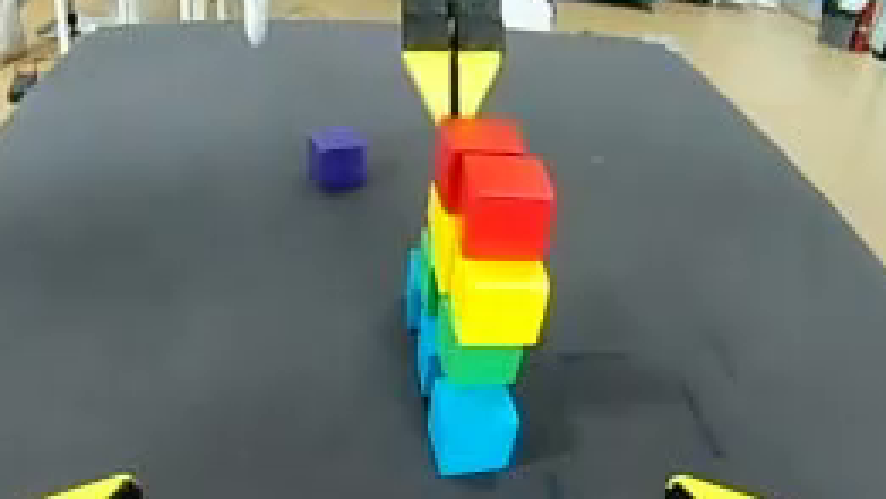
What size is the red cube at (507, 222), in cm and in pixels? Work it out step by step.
Real size ~ 3.8 cm
Edges: (507, 157), (507, 259)
Size in the image = 259 - 157 = 102 px
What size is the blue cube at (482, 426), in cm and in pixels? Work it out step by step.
Real size ~ 3.5 cm
Edges: (429, 426), (517, 426)
Size in the image = 517 - 429 = 88 px
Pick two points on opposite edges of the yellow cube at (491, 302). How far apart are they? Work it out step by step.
Real size ~ 3.4 cm
Edges: (453, 302), (544, 302)
Size in the image = 544 - 453 = 91 px
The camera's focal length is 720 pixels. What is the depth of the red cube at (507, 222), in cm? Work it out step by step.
Depth = focal length * real size / size in the image = 720 * 3.8 / 102 = 26.8 cm
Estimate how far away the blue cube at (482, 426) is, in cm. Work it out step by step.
Depth = focal length * real size / size in the image = 720 * 3.5 / 88 = 28.6 cm
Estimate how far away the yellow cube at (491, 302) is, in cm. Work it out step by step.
Depth = focal length * real size / size in the image = 720 * 3.4 / 91 = 26.9 cm
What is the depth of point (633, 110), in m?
0.633
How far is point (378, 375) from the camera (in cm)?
33.5
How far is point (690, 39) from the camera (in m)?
3.515
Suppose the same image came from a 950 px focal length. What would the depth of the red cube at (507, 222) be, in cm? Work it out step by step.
Depth = focal length * real size / size in the image = 950 * 3.8 / 102 = 35.4 cm
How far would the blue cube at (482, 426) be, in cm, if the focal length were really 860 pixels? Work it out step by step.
Depth = focal length * real size / size in the image = 860 * 3.5 / 88 = 34.2 cm
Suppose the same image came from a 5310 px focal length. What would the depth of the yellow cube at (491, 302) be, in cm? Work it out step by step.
Depth = focal length * real size / size in the image = 5310 * 3.4 / 91 = 198.4 cm
